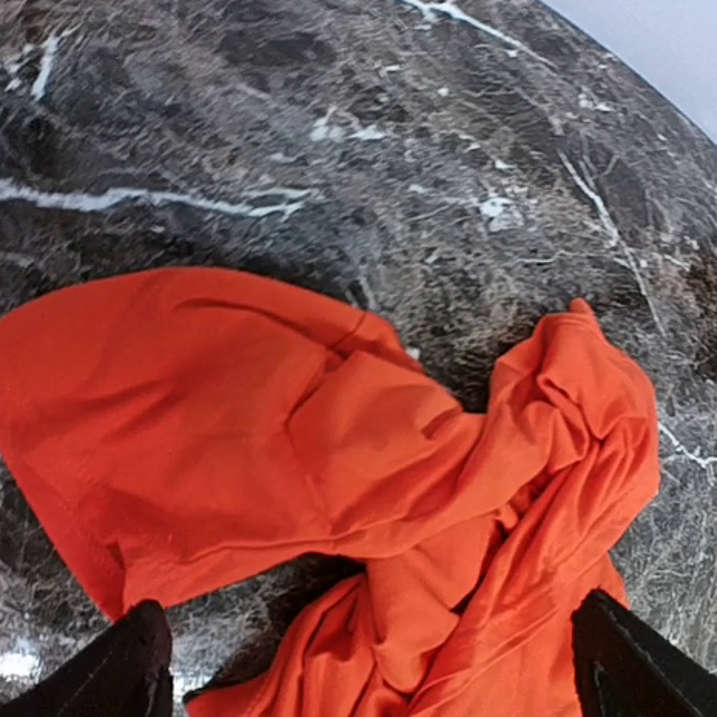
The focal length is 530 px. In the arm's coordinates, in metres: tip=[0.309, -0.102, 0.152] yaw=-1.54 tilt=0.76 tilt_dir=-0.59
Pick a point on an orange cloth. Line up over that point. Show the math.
Orange cloth: pixel (198, 427)
Where the gripper would land: (235, 540)
Gap right in the picture ≈ -0.012 m
Gap up in the picture ≈ 0.042 m
Picture right, in the arm's axes = (cos(yaw), sin(yaw)) = (cos(-1.54), sin(-1.54)) = (0.031, -1.000)
Picture up, in the arm's axes = (-sin(yaw), cos(yaw)) = (1.000, 0.031)
Move = gap right × picture right + gap up × picture up = -0.012 × (0.031, -1.000) + 0.042 × (1.000, 0.031) = (0.042, 0.013) m
New position = tip + move = (0.309, -0.102) + (0.042, 0.013) = (0.351, -0.089) m
Distance to move = √(0.042² + 0.013²) = 0.044 m
Lined up before the move (within 0.02 m)? 0.044 ≥ 0.02, so no
